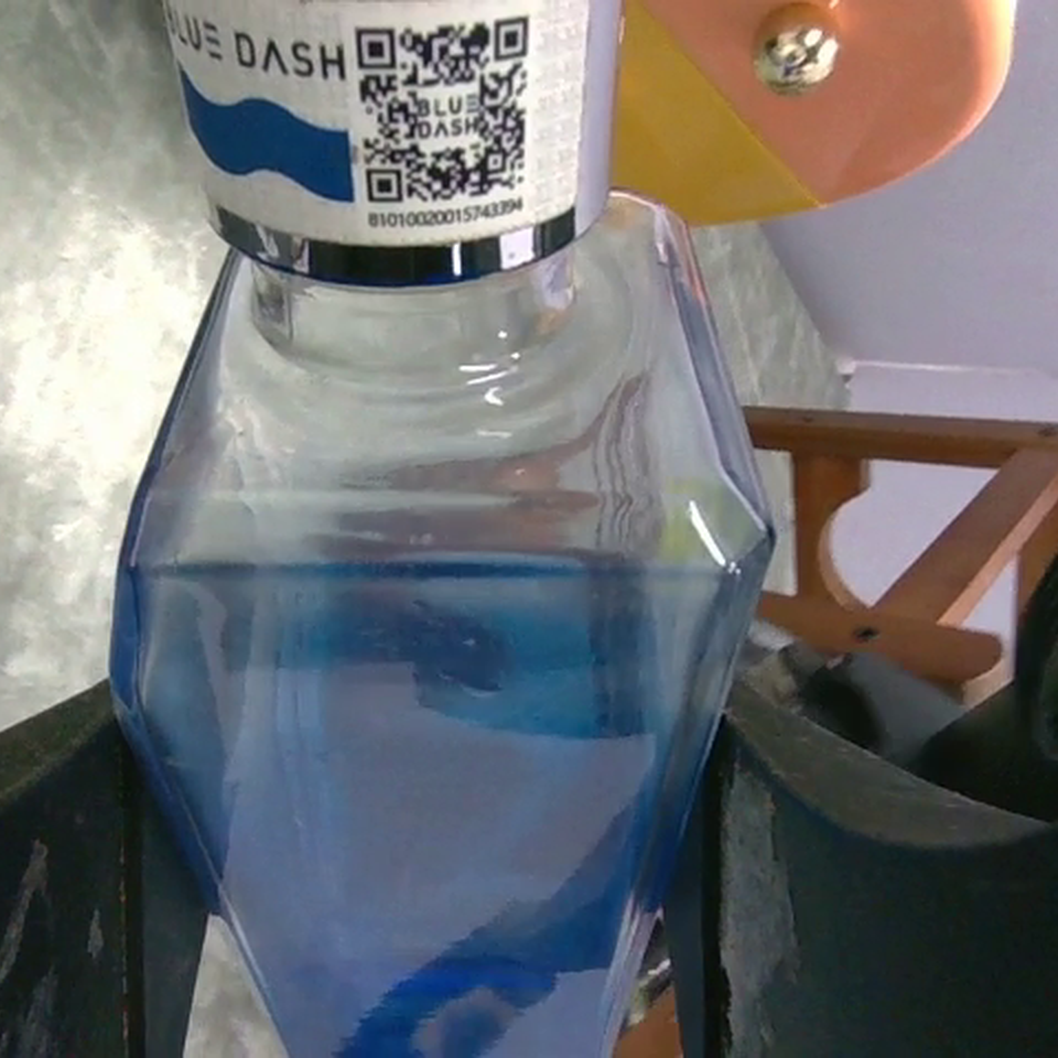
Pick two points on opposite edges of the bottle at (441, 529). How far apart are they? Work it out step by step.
Real span ≈ 5.4 cm
Endpoints: (128, 529), (770, 529)
Span in pixels = 770 - 128 = 642 px
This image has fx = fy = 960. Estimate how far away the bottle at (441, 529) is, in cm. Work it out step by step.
Depth = focal length · real span / span in pixels = 960 · 5.4 / 642 = 8.1 cm
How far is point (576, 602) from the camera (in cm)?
7.8
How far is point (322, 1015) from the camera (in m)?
0.121
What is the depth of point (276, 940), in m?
0.110
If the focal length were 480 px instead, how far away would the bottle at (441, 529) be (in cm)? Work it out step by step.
Depth = focal length · real span / span in pixels = 480 · 5.4 / 642 = 4.0 cm
